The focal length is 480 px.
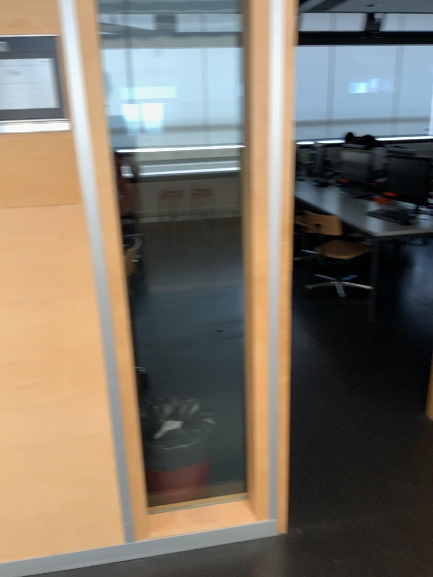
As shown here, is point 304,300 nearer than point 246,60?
No

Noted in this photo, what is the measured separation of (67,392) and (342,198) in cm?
344

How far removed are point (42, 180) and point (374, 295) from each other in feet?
11.2

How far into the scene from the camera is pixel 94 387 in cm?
160

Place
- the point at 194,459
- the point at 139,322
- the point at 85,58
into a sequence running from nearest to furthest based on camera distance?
the point at 85,58 < the point at 194,459 < the point at 139,322

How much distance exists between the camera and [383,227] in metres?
3.89

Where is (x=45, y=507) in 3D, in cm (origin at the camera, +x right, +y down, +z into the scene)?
(-60, 79, 171)

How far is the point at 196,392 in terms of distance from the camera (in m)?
2.92

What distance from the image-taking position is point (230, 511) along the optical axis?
1.90 meters

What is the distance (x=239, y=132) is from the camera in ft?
4.79

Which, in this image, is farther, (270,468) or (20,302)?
(270,468)

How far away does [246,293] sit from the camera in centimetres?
165

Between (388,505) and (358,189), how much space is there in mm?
3092

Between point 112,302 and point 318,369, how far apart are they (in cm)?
195

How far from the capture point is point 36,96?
1.29 meters

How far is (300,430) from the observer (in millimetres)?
2547

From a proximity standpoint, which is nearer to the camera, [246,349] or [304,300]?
[246,349]

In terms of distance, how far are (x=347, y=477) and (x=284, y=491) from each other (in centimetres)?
31

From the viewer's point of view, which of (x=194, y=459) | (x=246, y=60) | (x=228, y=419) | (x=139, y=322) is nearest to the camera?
(x=246, y=60)

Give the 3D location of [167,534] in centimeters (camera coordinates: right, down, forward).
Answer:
(-19, 96, 185)

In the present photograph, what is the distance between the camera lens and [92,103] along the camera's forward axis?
1322 millimetres

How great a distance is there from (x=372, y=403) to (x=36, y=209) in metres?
2.16

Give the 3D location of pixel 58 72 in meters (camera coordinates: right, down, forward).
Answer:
(-0.42, -0.56, 1.29)
